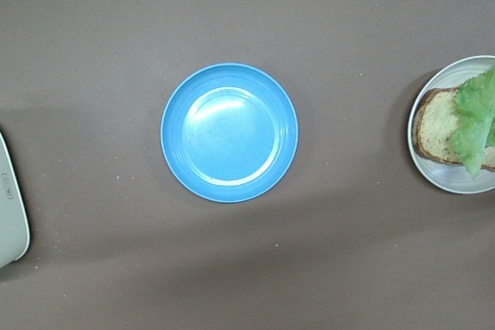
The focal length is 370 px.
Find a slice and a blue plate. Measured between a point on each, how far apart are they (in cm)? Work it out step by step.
Slice: at (435, 120), depth ~ 53.6 cm
Blue plate: at (229, 125), depth ~ 54.5 cm
Offset in the image plane ~ 30.4 cm
Depth offset = 54.5 - 53.6 = 0.9 cm
Distance = sqrt(offset in the image plane**2 + depth offset**2) = sqrt(30.4**2 + 0.9**2) = 30.4 cm
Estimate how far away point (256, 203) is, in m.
0.576
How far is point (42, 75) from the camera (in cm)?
53.7
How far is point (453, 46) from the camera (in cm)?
54.0
